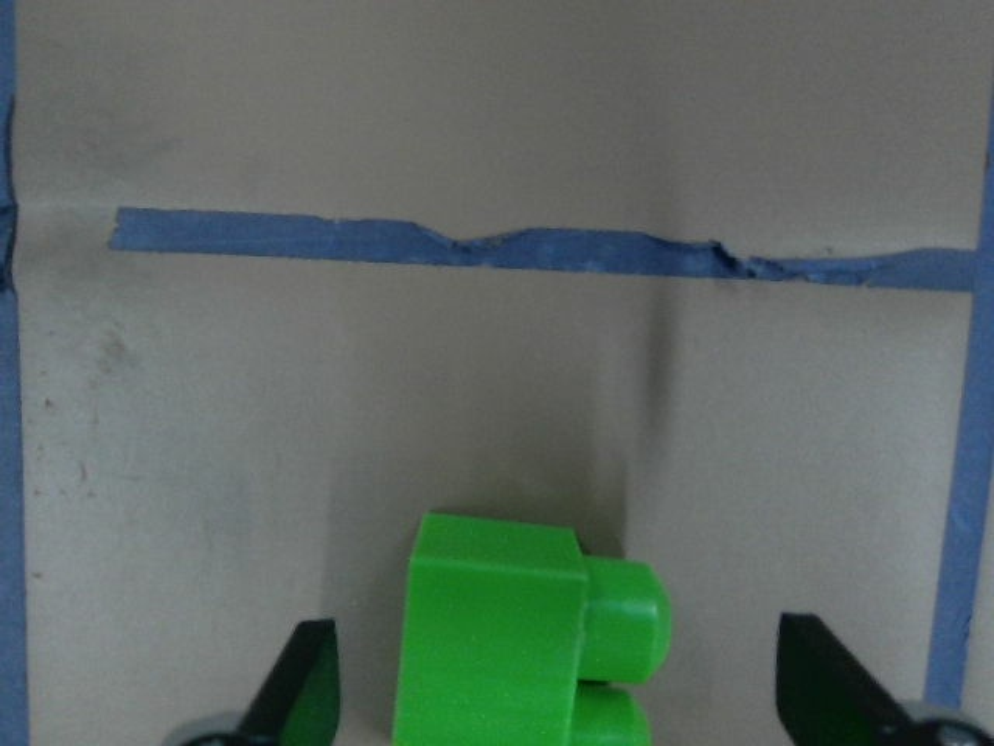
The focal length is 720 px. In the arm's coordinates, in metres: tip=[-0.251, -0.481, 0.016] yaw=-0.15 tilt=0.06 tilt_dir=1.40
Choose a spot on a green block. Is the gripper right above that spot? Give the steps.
Green block: pixel (516, 617)
Where the gripper would land: (553, 633)
Offset right in the picture ≈ -0.007 m
Offset up in the picture ≈ 0.008 m
Picture right, in the arm's axes = (cos(yaw), sin(yaw)) = (cos(-0.15), sin(-0.15)) = (0.989, -0.149)
Picture up, in the arm's axes = (-sin(yaw), cos(yaw)) = (0.149, 0.989)
Move = offset right * picture right + offset up * picture up = -0.007 * (0.989, -0.149) + 0.008 * (0.149, 0.989) = (-0.006, 0.009) m
Target = tip + move = (-0.251, -0.481) + (-0.006, 0.009) = (-0.257, -0.472) m
Length of the move = sqrt((-0.006)^2 + 0.009^2) = 0.011 m
Lined up (within 0.02 m)? 0.011 < 0.02, so yes
